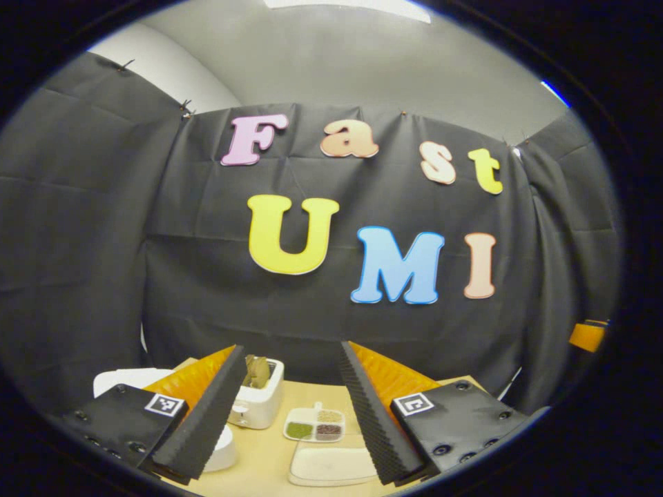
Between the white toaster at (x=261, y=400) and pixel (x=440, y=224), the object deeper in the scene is pixel (x=440, y=224).
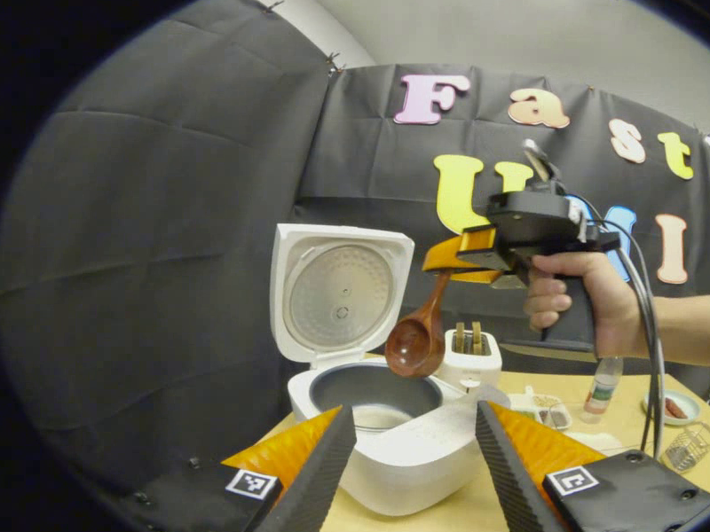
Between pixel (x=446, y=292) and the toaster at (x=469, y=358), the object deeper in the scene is pixel (x=446, y=292).
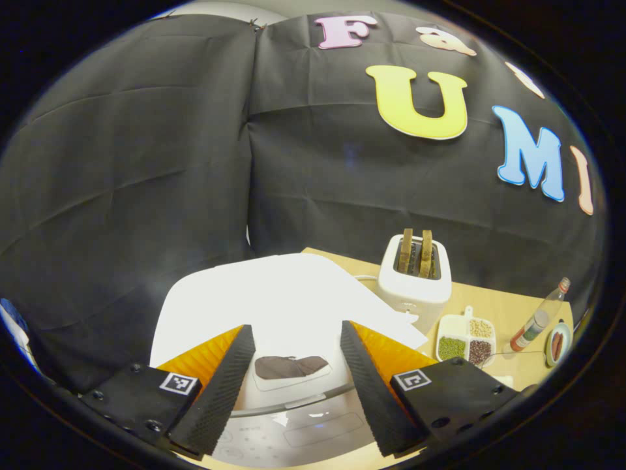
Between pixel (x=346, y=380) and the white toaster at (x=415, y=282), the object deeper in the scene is the white toaster at (x=415, y=282).
